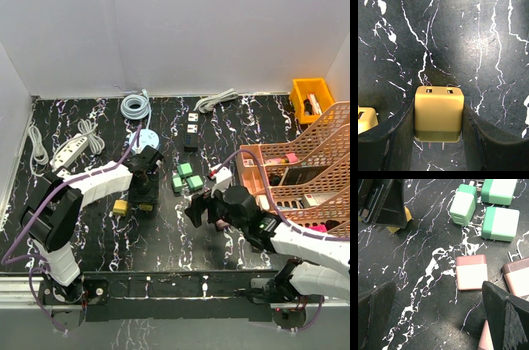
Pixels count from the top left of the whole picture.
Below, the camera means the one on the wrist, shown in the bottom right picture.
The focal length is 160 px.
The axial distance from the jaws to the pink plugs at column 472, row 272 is 4 centimetres.
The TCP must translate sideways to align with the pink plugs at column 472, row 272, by 4 centimetres to the right.
